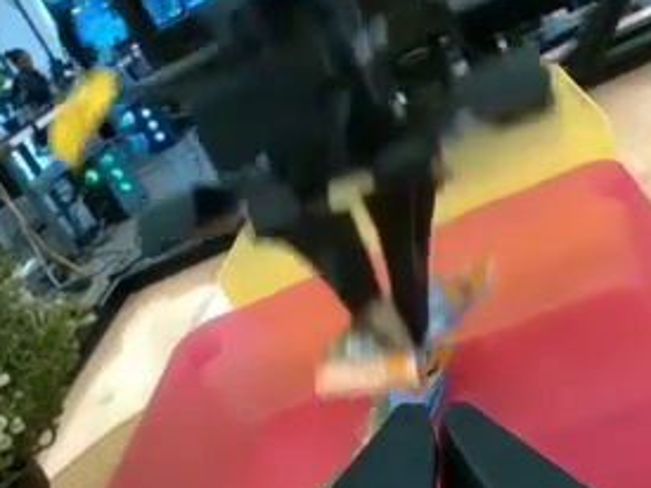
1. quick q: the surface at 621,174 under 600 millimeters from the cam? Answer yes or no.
Yes.
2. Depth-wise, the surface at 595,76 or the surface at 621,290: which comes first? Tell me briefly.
The surface at 621,290, I think.
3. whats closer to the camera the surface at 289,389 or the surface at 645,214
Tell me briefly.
The surface at 645,214 is in front.
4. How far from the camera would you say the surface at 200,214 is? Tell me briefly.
I'd say 337 millimeters.
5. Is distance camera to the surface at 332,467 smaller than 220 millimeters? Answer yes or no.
No.
